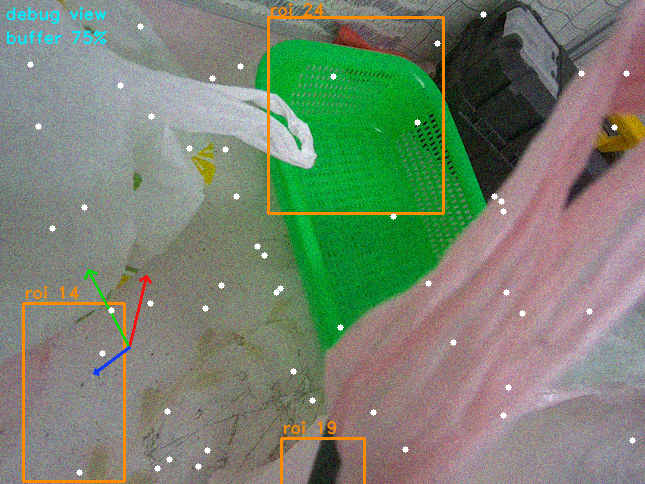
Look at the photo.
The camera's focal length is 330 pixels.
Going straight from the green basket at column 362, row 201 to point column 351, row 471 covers 37.3 cm.
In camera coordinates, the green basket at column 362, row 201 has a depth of 42.6 cm.
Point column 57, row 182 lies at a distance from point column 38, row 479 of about 21.0 cm.
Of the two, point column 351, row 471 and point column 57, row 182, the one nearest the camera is point column 351, row 471.
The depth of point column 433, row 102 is 41.3 cm.
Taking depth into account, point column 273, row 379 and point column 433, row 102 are 36.3 cm apart.
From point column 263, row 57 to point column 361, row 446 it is 30.0 cm.
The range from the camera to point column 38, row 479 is 24.4 cm.
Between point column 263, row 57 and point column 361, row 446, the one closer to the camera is point column 361, row 446.
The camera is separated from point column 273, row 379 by 32.7 cm.
